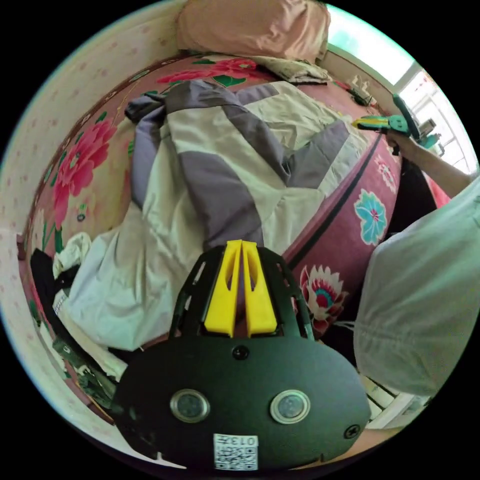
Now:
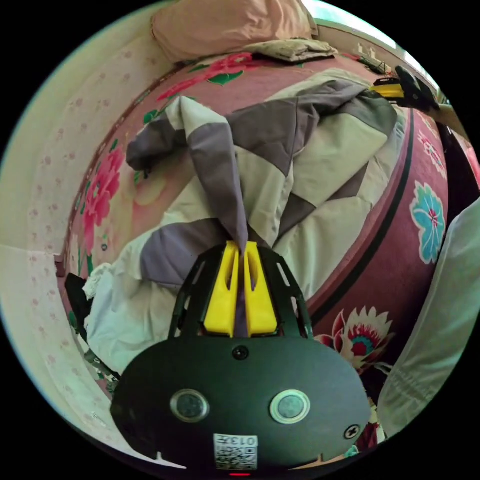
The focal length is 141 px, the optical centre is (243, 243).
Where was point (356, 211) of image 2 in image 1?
[316, 199]
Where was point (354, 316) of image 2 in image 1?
[314, 271]
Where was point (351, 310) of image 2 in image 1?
[312, 267]
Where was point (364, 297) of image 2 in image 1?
[319, 258]
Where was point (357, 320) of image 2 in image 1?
[317, 275]
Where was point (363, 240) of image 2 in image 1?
[317, 219]
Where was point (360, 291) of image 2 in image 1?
[316, 253]
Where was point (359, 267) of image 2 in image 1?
[315, 236]
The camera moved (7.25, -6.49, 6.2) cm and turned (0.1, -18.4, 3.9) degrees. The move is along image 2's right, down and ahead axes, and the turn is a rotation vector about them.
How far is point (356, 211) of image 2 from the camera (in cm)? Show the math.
Same point in image 1: (316, 199)
Lens distortion: too large to triangulate
Estimated depth ~ 14.5 cm
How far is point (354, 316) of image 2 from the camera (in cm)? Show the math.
Same point in image 1: (314, 271)
Lens distortion: too large to triangulate
Estimated depth ~ 16.1 cm
